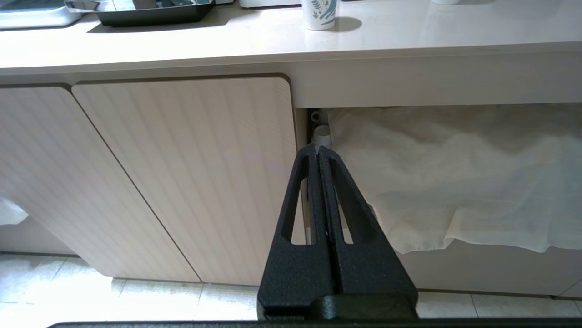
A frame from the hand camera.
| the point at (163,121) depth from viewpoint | 0.571 m. |
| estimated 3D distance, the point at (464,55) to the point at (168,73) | 0.475 m. |
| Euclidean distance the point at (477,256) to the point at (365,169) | 0.433 m. |
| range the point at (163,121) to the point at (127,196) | 0.306 m. |
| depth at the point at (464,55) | 0.443 m. |
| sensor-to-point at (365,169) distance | 0.769 m. |
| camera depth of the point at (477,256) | 0.846 m. |
